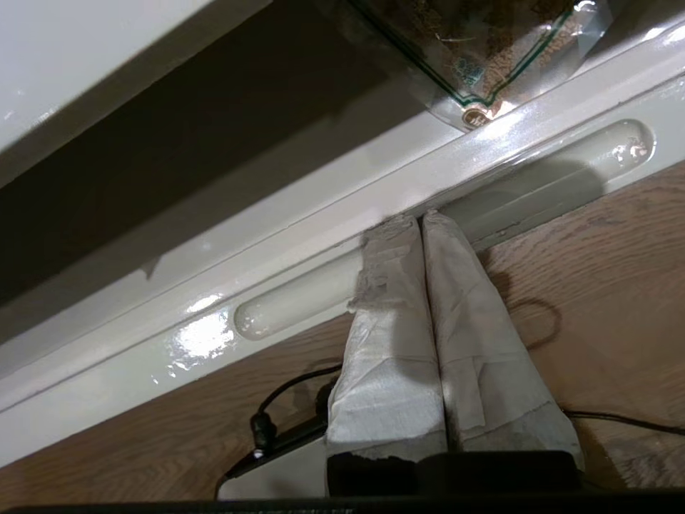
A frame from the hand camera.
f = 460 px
At what distance from the camera does the point at (611, 384) appear? Reply in plain English.
Maybe 639 millimetres.

Camera-to-point at (302, 351) range? Reply in plain English.
762 millimetres, roughly.

Could you check which is nearer to the camera, the point at (148, 494) or the point at (285, 467)? Reply in plain English.
The point at (285, 467), by the look of it.

How far into the scene is the point at (303, 414), counting from the camera? Reply in plain English.
779 millimetres or so.

Report the depth value at the point at (540, 352). Reply in plain English.
Depth: 662 millimetres.

I'd like the distance from the camera to the point at (18, 487). Reply in plain English.
Maybe 1019 millimetres.

